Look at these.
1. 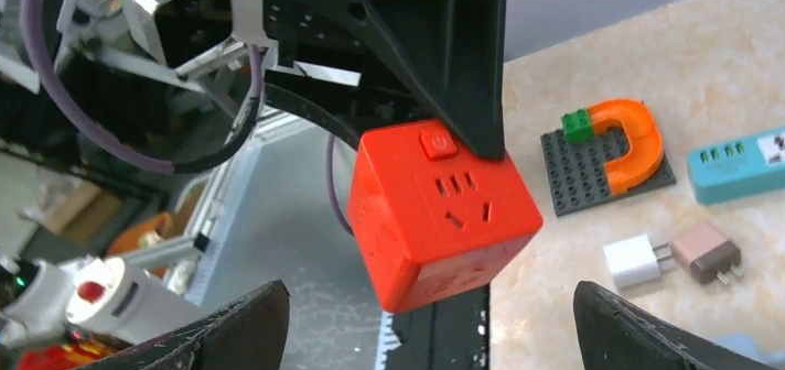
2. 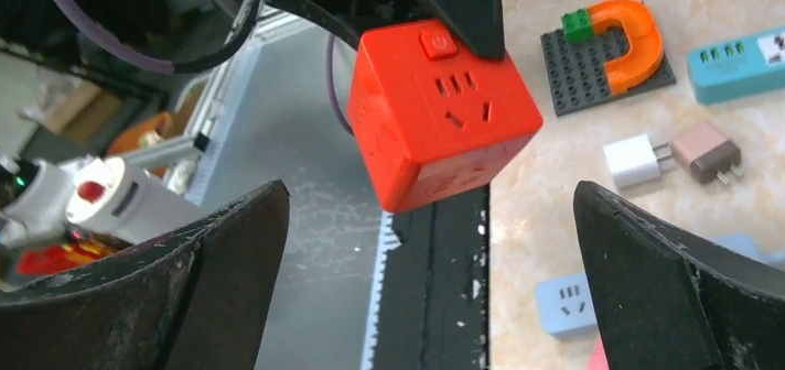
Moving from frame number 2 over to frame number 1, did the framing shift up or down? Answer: up
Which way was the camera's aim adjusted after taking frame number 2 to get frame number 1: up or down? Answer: up
